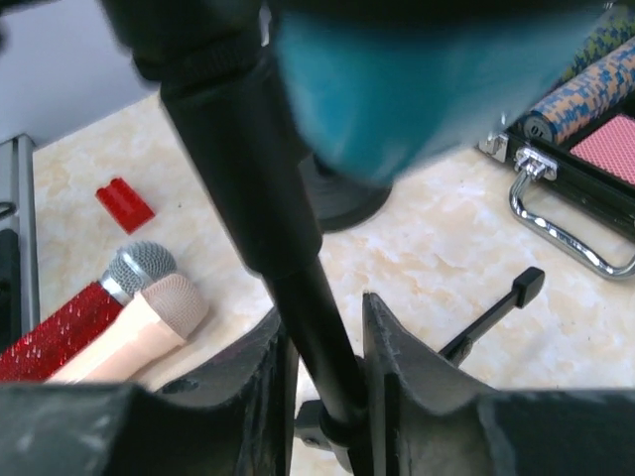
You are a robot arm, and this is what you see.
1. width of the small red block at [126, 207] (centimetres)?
I'd say 3.1 centimetres.
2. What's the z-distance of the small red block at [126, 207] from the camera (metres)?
Around 0.409 metres.
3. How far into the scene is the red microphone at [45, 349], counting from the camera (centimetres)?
Somewhere near 29.6 centimetres.
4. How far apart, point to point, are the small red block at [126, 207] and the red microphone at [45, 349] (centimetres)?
It's about 15.6 centimetres.
